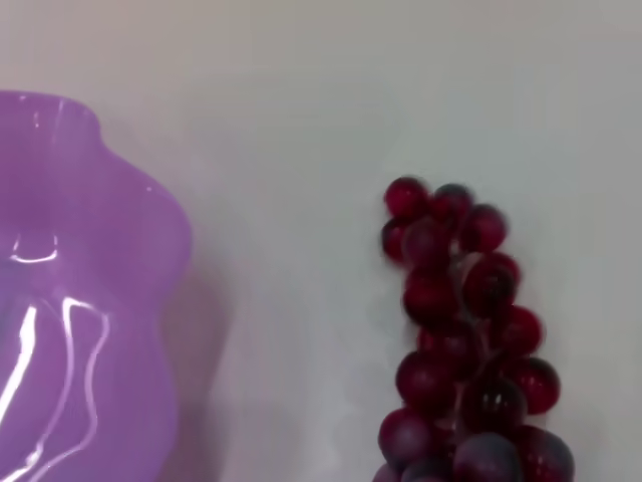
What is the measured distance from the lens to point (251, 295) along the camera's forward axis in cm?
26.3

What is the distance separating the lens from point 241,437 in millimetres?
238

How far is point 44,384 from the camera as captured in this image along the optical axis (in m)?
0.25

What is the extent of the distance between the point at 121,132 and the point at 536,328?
0.22m

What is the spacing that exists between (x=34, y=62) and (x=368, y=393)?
0.854 ft

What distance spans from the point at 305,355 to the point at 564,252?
0.387 ft

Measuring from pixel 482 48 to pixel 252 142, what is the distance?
12.7 centimetres

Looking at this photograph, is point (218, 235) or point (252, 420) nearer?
point (252, 420)

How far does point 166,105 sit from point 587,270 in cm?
21.9

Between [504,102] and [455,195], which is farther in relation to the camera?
[504,102]

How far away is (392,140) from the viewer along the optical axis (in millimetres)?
294

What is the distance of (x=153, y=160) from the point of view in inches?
11.91

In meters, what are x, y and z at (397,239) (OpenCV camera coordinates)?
(0.030, -0.001, 0.260)

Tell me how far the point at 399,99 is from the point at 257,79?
0.08 m

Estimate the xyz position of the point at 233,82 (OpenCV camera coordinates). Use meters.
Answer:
(-0.050, -0.084, 0.321)

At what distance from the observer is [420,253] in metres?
0.25

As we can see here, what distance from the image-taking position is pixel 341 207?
0.28m

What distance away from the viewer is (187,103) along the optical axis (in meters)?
0.32

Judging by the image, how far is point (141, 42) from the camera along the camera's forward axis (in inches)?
13.47

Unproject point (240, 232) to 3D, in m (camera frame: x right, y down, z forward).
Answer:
(-0.040, -0.004, 0.278)
